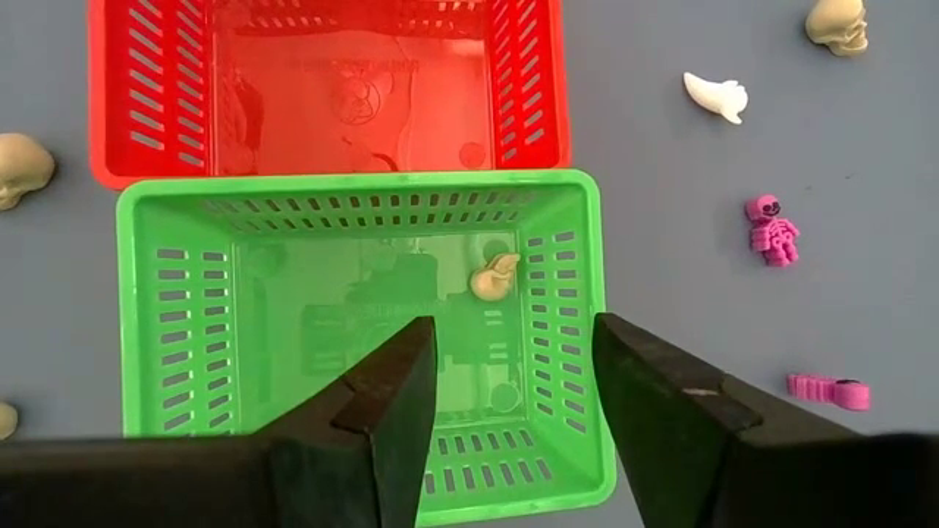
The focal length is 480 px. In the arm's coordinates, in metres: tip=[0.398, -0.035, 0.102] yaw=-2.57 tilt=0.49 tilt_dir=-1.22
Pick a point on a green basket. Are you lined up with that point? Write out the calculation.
Green basket: pixel (360, 338)
Spot straight below the gripper: (463, 334)
Gap right in the picture: about -0.045 m
Gap up in the picture: about -0.002 m
Picture right, in the arm's axes = (cos(yaw), sin(yaw)) = (cos(-2.57), sin(-2.57)) = (-0.841, -0.541)
Picture up, in the arm's axes = (-sin(yaw), cos(yaw)) = (0.541, -0.841)
Move = gap right * picture right + gap up * picture up = -0.045 * (-0.841, -0.541) + (-0.002) * (0.541, -0.841) = (0.037, 0.026) m
New position = tip + move = (0.398, -0.035) + (0.037, 0.026) = (0.435, -0.009) m
Distance to move = sqrt(0.037^2 + 0.026^2) = 0.045 m
Lined up (within 0.02 m)? 0.045 >= 0.02, so no
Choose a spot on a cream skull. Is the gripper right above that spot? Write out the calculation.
Cream skull: pixel (493, 276)
Spot straight below the gripper: (463, 334)
Gap right in the picture: about 0.011 m
Gap up in the picture: about 0.024 m
Picture right, in the arm's axes = (cos(yaw), sin(yaw)) = (cos(-2.57), sin(-2.57)) = (-0.841, -0.541)
Picture up, in the arm's axes = (-sin(yaw), cos(yaw)) = (0.541, -0.841)
Move = gap right * picture right + gap up * picture up = 0.011 * (-0.841, -0.541) + 0.024 * (0.541, -0.841) = (0.004, -0.026) m
New position = tip + move = (0.398, -0.035) + (0.004, -0.026) = (0.402, -0.061) m
Distance to move = sqrt(0.004^2 + (-0.026)^2) = 0.026 m
Lined up (within 0.02 m)? 0.026 >= 0.02, so no
